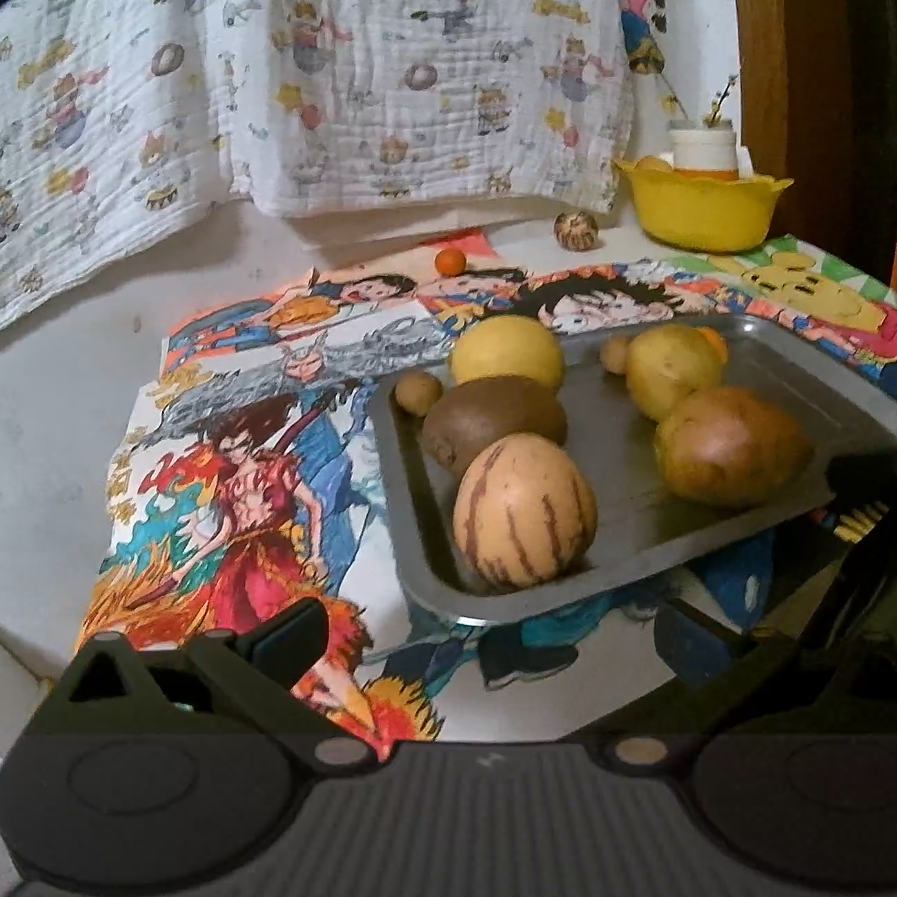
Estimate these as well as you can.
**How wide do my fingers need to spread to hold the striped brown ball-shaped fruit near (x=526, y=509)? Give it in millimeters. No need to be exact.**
The striped brown ball-shaped fruit near (x=526, y=509) measures 50 mm across.

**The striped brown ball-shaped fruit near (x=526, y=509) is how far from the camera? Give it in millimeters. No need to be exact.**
The estimated depth of the striped brown ball-shaped fruit near (x=526, y=509) from the camera is 166 mm.

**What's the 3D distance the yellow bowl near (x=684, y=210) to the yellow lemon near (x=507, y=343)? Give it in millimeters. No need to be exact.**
The distance from the yellow bowl near (x=684, y=210) to the yellow lemon near (x=507, y=343) is 386 mm.

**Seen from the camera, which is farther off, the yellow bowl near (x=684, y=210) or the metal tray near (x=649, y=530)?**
Of the yellow bowl near (x=684, y=210) and the metal tray near (x=649, y=530), the more remote from the camera is the yellow bowl.

